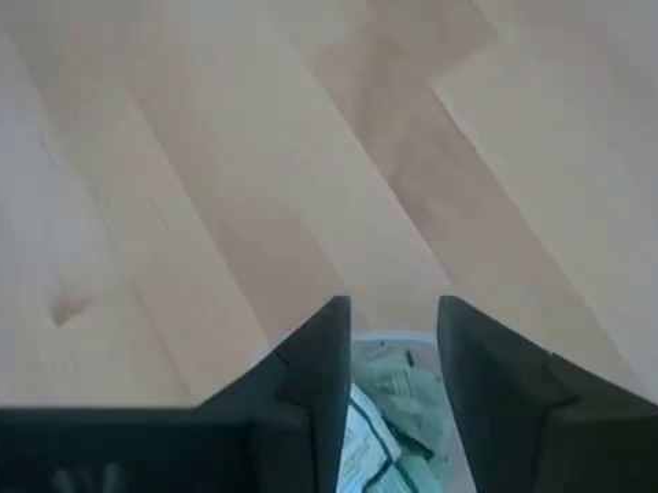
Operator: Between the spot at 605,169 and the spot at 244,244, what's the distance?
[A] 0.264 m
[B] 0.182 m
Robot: B
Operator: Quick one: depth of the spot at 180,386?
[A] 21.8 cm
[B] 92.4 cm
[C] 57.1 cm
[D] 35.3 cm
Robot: A
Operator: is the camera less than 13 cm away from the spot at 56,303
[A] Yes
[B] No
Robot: B
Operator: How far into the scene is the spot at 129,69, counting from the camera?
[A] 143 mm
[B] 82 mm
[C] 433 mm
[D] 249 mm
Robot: D
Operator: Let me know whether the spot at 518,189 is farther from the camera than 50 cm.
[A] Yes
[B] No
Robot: B
